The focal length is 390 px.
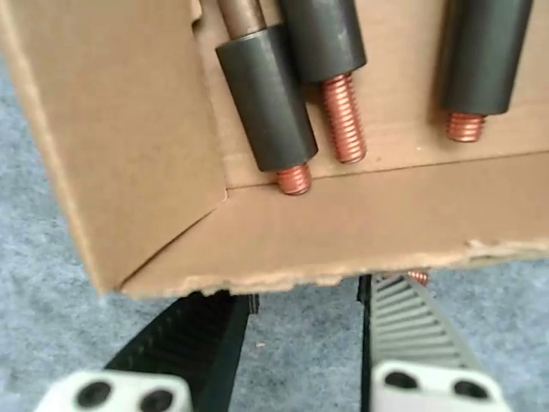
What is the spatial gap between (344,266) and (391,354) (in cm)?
2.4

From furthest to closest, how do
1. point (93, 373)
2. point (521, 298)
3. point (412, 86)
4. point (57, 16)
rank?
point (521, 298)
point (412, 86)
point (93, 373)
point (57, 16)

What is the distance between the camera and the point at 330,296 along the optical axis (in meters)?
0.13

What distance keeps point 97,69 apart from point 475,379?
8.5 cm

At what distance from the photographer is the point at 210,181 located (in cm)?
9.9

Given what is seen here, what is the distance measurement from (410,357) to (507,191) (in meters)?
0.04

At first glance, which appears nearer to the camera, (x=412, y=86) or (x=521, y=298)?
(x=412, y=86)

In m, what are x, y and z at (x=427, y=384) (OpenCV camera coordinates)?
(0.028, 0.033, 0.071)

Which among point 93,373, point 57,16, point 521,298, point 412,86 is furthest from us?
point 521,298

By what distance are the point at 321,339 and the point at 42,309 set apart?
98 mm

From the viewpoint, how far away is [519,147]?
0.10 m

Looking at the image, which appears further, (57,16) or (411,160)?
(411,160)

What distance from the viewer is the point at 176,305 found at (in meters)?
0.10

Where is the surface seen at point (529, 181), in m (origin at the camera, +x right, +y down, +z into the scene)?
(0.060, -0.006, 0.092)

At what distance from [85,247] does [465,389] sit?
0.232 ft

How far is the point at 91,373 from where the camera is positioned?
76 millimetres

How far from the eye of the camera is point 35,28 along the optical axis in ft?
0.17

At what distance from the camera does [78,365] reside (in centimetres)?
14.6

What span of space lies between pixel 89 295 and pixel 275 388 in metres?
0.07

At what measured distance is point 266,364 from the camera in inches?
5.58

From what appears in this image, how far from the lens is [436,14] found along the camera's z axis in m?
0.09

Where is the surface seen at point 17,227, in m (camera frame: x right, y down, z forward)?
(-0.081, 0.007, 0.122)

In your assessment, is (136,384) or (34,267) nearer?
(136,384)
